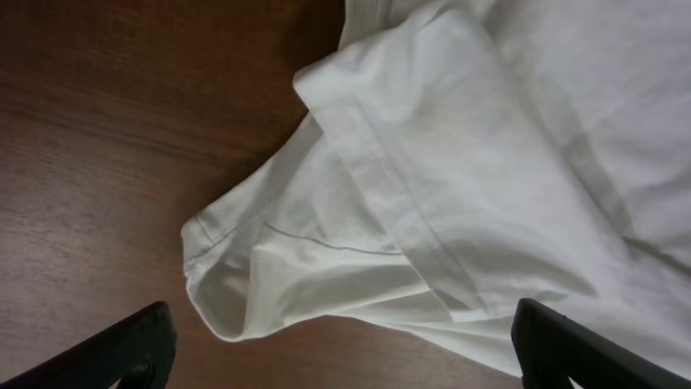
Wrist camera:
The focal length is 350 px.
Operator: Distance between end-effector fingertips and the white cloth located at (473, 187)?
A: 0.06 m
B: 0.21 m
C: 0.40 m
D: 0.11 m
Robot: D
